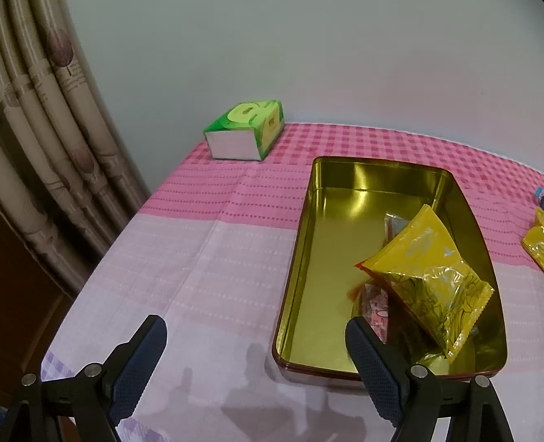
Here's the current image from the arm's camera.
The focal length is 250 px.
Question: The point at <100, 73> is how far from the camera?
Answer: Roughly 502 millimetres.

Question: In three-dimensional space, how far apart are the gold rectangular tin near <296, 282> and the tablecloth near <192, 258>?
Answer: Roughly 132 millimetres.

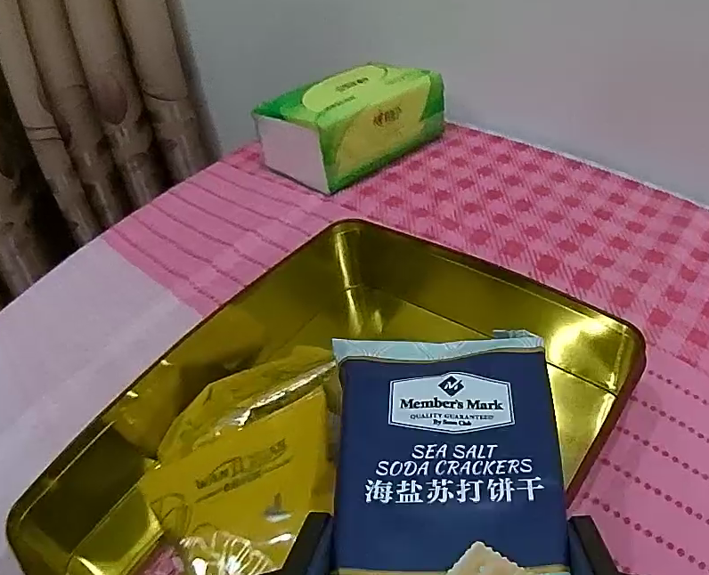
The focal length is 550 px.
Question: The point at <525, 207> is how far from the camera?
Answer: Roughly 377 millimetres.

Question: In three-dimensional space, how far apart are the cracker pack near <452, 567> and the gold tin near <363, 282>?
Answer: Roughly 234 millimetres.

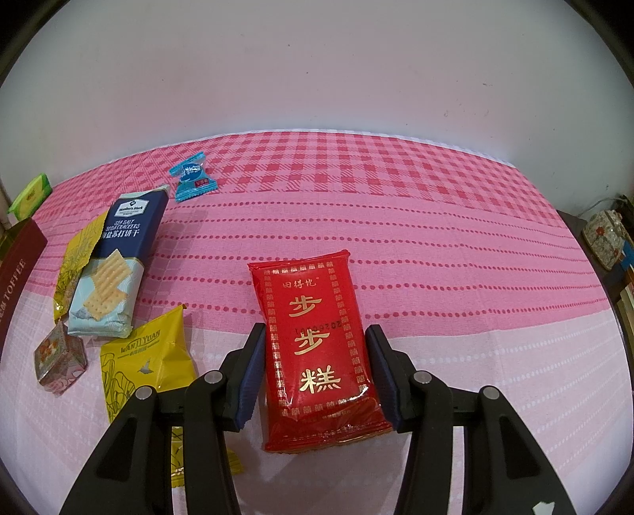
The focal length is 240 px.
Question: The red cake packet near <317, 340> is how far from the camera?
Answer: Roughly 110 millimetres.

Question: In three-dimensional space, how far apart are the blue wrapped candy near <191, 178> and the yellow packet near <149, 363>?
Answer: Roughly 180 millimetres.

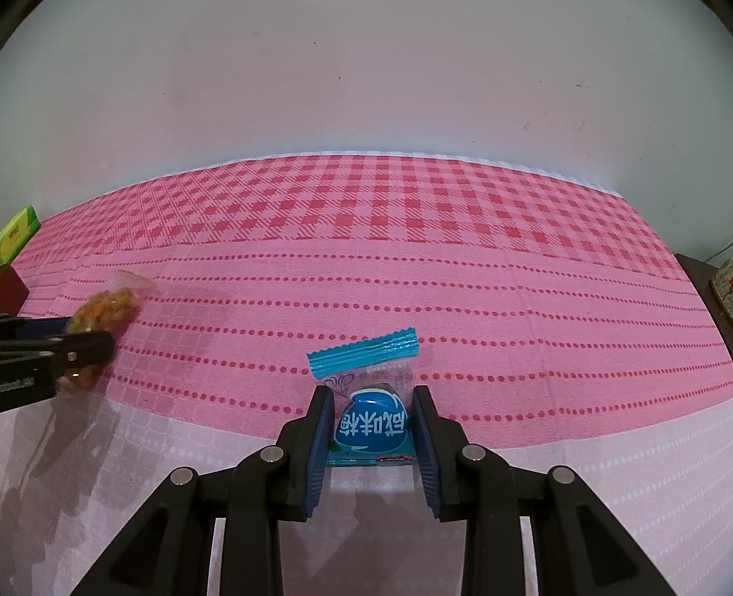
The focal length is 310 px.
Question: The blue candy packet near <371, 408> is how far from the camera?
Answer: Roughly 97 millimetres.

Question: In three-dimensional space, how far apart are the blue candy packet near <371, 408> and the point at <448, 374>?
Answer: Roughly 52 millimetres.

